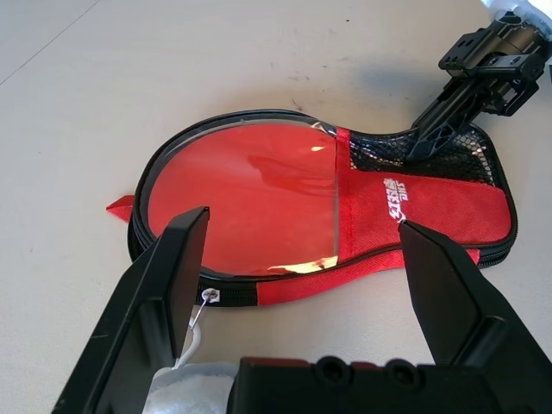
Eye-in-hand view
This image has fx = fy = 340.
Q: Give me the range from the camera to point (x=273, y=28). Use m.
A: About 0.407 metres.
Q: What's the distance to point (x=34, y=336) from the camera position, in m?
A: 0.229 metres from the camera.
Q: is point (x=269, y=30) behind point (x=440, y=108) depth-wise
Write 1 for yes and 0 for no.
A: 1
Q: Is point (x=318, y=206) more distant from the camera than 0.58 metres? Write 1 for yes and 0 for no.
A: 0
